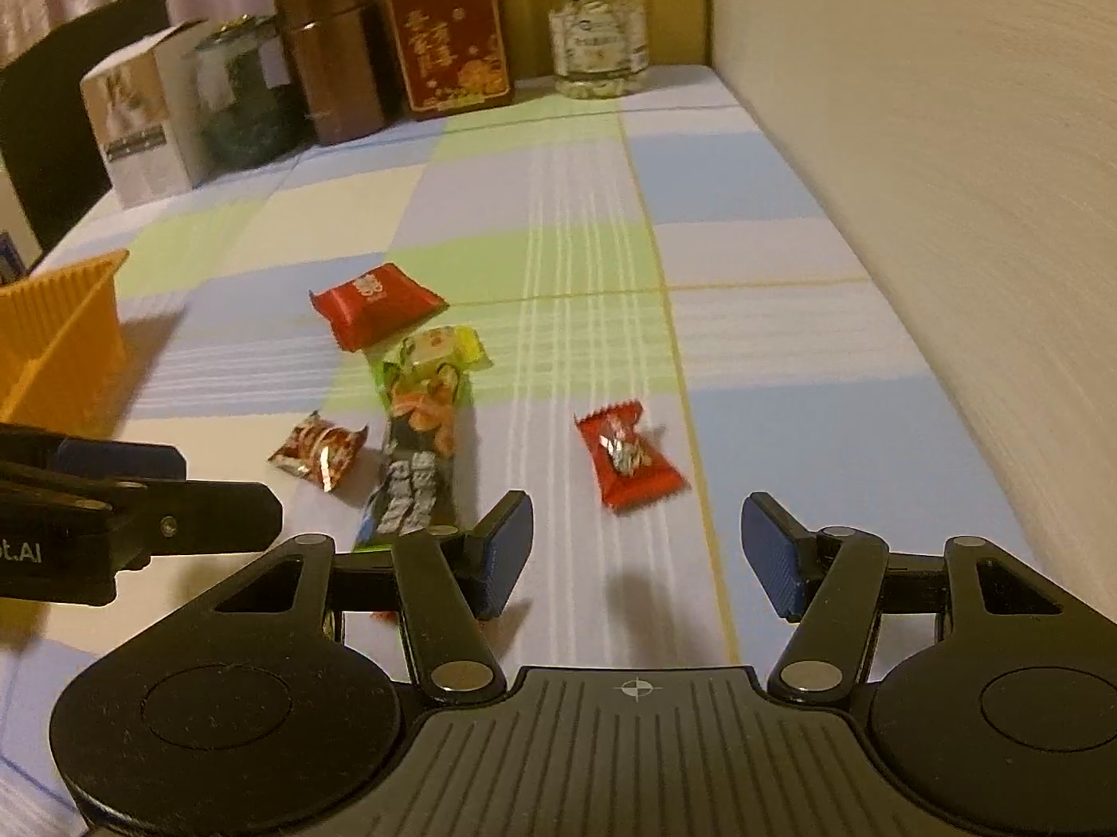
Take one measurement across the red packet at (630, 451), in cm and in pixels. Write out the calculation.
Actual size ≈ 3.9 cm
Edges: (615, 405), (647, 500)
Size in pixels = sqrt((647 - 615)^2 + (500 - 405)^2) = 100 px
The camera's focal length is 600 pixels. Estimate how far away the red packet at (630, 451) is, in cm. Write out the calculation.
Depth = focal length * actual size / size in pixels = 600 * 3.9 / 100 = 23.4 cm
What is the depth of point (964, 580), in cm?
7.2
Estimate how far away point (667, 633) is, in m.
0.18
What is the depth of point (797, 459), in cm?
23.1
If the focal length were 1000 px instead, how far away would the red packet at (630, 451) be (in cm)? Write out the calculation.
Depth = focal length * actual size / size in pixels = 1000 * 3.9 / 100 = 39.0 cm
